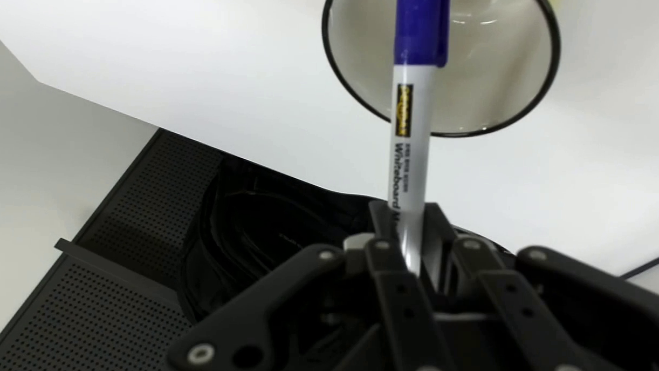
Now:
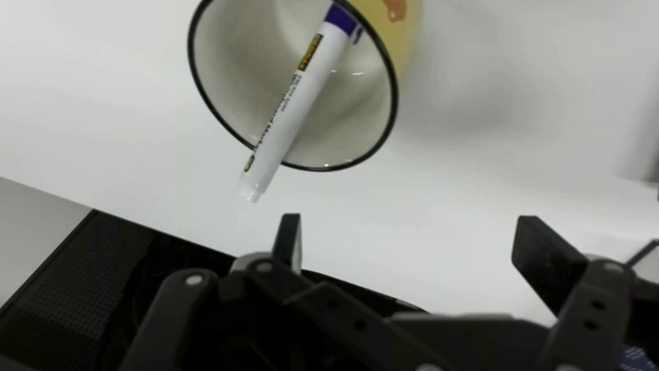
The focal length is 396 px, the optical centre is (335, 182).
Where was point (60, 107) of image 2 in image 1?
[137, 29]
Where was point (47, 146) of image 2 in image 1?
[125, 68]
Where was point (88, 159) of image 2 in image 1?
[165, 83]
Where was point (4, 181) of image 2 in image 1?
[79, 98]
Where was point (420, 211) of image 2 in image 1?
[510, 148]
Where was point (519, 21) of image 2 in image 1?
out of view
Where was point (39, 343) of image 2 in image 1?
[127, 247]
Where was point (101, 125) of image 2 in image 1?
[178, 48]
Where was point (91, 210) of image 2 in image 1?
[159, 128]
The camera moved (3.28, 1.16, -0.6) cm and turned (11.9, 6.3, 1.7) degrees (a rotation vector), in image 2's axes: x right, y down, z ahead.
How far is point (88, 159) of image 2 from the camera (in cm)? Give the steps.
Match in image 1: (165, 83)
Lens distortion: small
With the camera's turn undone = (165, 83) rotated by (-11.9, -6.3, -1.7) degrees = (115, 170)
Shift in x = 115 - 88 = 27 px
Pixels from centre = 115 - 335 = -220 px
Depth = (focal length * move right - pixels from centre * move ahead) / shift = (396 * 3.28 - (-220) * (-0.6)) / 27 = (1298.88 - 132) / 27 = 1166.88 / 27 = 43.2 cm
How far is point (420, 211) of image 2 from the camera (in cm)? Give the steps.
Match in image 1: (510, 148)
Lens distortion: small
With the camera's turn undone = (510, 148) rotated by (-11.9, -6.3, -1.7) degrees = (461, 226)
Shift in x = 461 - 420 = 41 px
Pixels from centre = 461 - 335 = 126 px
Depth = (focal length * move right - pixels from centre * move ahead) / shift = (396 * 3.28 - 126 * (-0.6)) / 41 = (1298.88 - (-75.6)) / 41 = 1374.48 / 41 = 33.5 cm
